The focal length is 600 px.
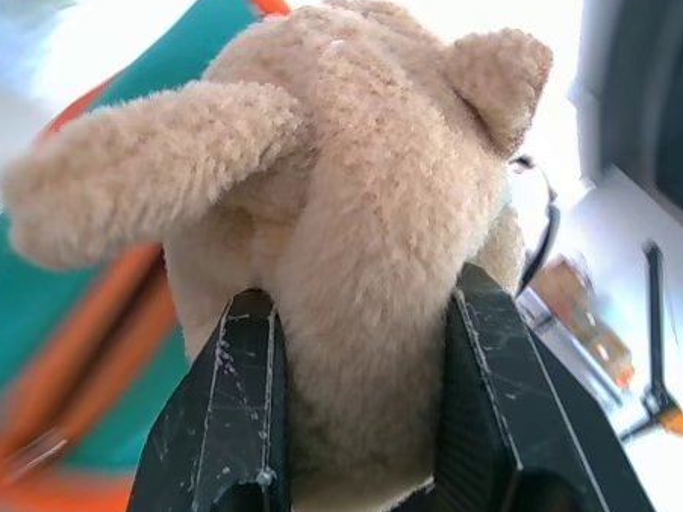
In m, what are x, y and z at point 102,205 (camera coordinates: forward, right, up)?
(0.062, -0.026, 0.005)

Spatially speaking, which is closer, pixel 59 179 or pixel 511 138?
pixel 59 179

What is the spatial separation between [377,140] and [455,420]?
3.6cm

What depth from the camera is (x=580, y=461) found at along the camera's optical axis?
60 mm

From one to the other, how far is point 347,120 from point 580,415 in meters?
0.045

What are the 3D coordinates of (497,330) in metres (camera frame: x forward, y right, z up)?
(0.068, 0.017, -0.008)

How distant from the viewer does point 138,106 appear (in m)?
0.067

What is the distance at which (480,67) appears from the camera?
0.089 m

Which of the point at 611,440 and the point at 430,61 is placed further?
the point at 430,61

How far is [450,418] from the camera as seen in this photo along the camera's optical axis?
70mm

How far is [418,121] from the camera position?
0.270 ft

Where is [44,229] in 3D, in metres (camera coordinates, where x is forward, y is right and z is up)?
(0.061, -0.032, 0.003)

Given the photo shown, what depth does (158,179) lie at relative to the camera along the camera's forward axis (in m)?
0.065

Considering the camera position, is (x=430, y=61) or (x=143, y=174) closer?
(x=143, y=174)

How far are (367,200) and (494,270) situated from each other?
1.38 inches

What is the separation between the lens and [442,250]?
0.251 ft

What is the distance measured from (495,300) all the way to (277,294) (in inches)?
1.08

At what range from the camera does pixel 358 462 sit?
0.250 feet

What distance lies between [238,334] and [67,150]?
28 millimetres

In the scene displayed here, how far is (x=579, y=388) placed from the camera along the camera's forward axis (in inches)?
2.60
